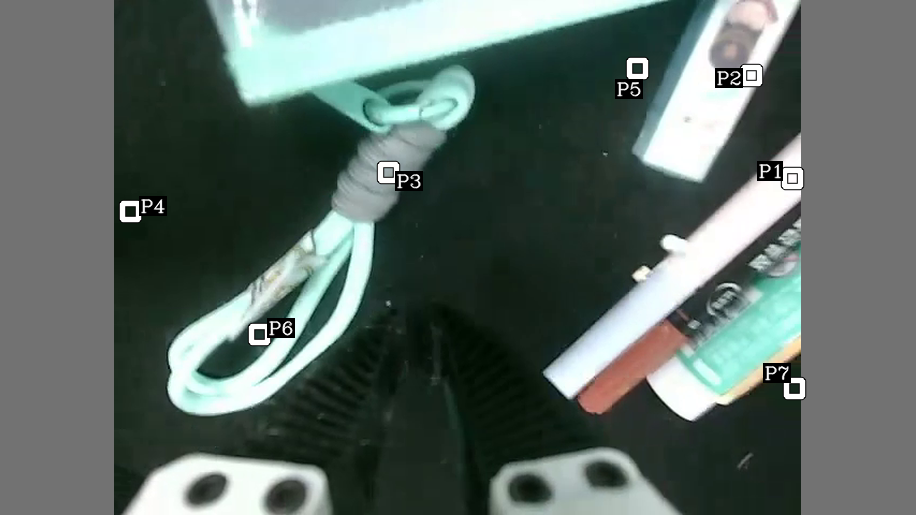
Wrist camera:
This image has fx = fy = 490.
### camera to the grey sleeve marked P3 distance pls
0.126 m.

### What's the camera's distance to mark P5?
0.124 m.

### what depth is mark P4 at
0.147 m.

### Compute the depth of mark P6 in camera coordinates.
0.163 m.

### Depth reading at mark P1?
0.126 m.

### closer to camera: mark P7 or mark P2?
Mark P2.

